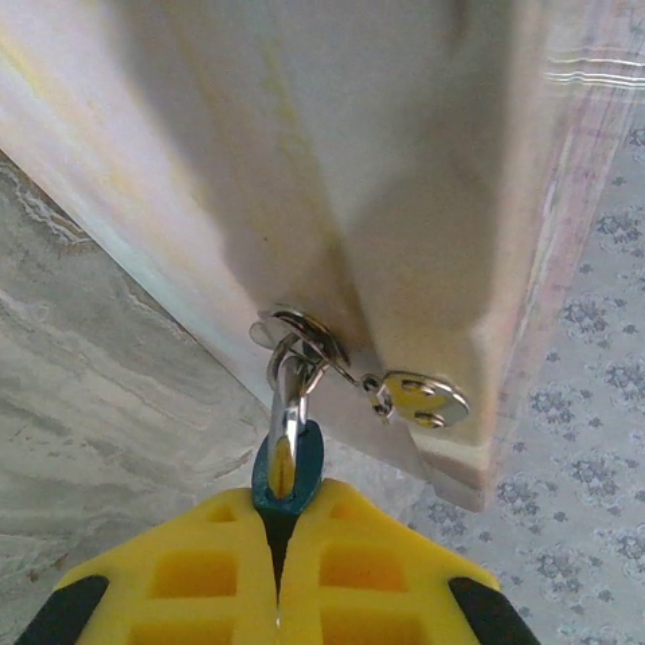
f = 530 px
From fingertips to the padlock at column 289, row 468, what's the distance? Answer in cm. 1.5
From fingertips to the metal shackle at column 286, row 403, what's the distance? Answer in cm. 2.2
